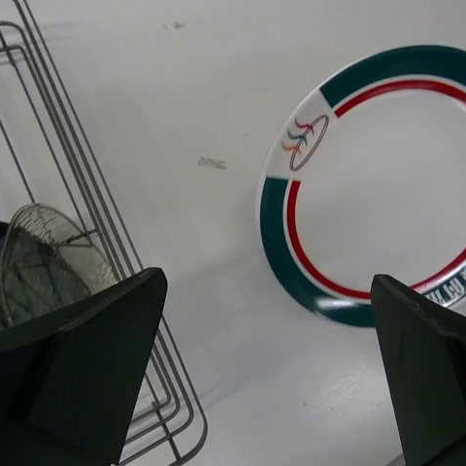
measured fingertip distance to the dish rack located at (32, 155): 33.0 cm
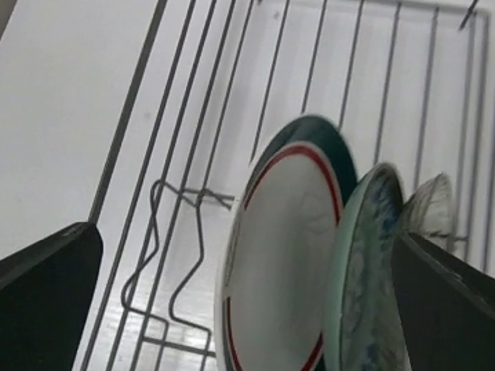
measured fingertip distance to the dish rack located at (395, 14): 36.8 cm
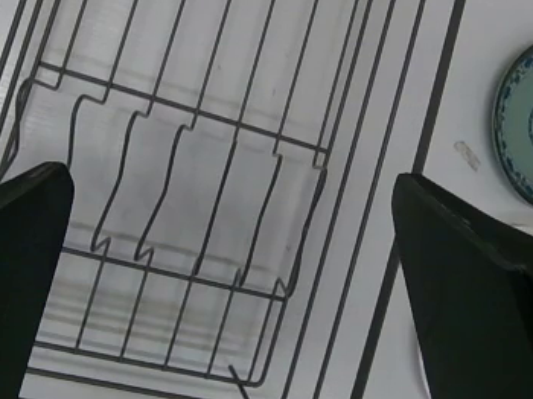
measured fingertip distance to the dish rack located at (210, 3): 29.7 cm
